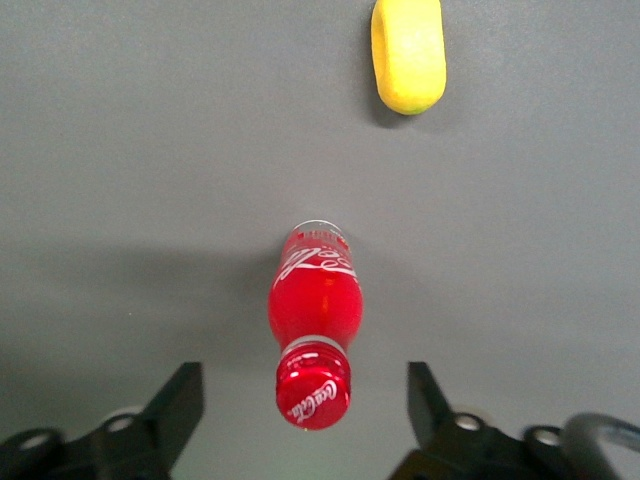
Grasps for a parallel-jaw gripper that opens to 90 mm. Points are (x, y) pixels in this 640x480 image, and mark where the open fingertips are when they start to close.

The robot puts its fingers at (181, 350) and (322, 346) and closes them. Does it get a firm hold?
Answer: No

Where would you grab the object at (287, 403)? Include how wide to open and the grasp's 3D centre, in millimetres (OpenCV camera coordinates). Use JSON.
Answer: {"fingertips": [[254, 356], [370, 351]], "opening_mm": 48, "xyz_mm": [-5, 47, 160]}

